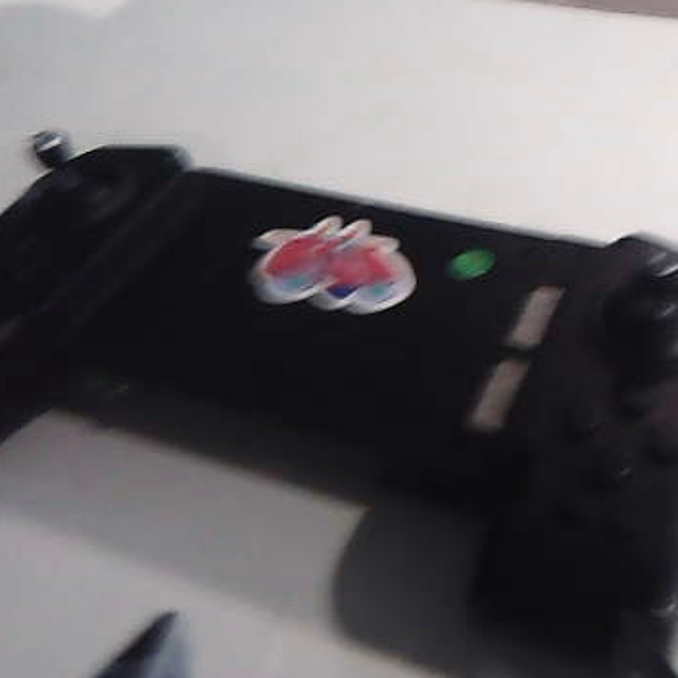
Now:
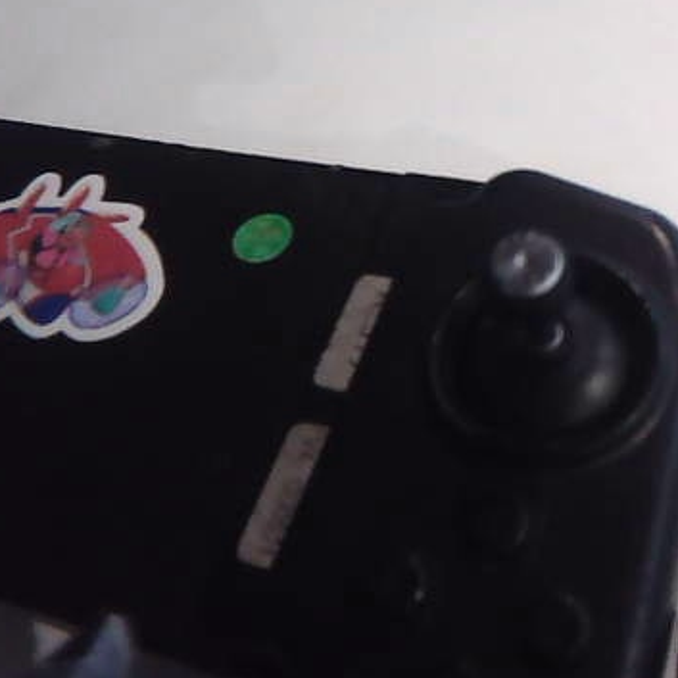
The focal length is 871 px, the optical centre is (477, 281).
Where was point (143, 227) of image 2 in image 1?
[399, 250]
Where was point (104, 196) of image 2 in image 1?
[371, 232]
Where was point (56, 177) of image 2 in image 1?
[338, 219]
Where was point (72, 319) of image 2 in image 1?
[356, 298]
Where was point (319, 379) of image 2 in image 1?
[514, 341]
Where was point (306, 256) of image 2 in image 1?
[501, 275]
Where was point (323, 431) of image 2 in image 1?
[524, 362]
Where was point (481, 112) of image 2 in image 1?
[591, 215]
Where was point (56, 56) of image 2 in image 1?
[290, 154]
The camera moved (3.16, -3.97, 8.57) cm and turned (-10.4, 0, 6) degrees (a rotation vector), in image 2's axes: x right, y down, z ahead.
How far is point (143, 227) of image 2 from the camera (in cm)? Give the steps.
Same point in image 1: (399, 250)
Lens distortion: small
Corrected for the turn = (399, 250) rotated by (10.4, 0, -6) degrees = (386, 98)
Disparity in x = 386 - 143 = 243 px
Pixels from centre = 386 - 477 = -91 px
Depth = (focal length * move right - pixels from centre * move ahead) / disparity = (871 * 3.16 - (-91) * 8.57) / 243 = (2752.36 - (-779.87)) / 243 = 3532.23 / 243 = 14.5 cm
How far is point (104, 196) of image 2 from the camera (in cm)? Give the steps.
Same point in image 1: (371, 232)
Lens distortion: small
Corrected for the turn = (371, 232) rotated by (10.4, 0, -6) degrees = (355, 82)
Disparity in x = 355 - 104 = 251 px
Pixels from centre = 355 - 477 = -122 px
Depth = (focal length * move right - pixels from centre * move ahead) / disparity = (871 * 3.16 - (-122) * 8.57) / 251 = (2752.36 - (-1045.54)) / 251 = 3797.9 / 251 = 15.1 cm
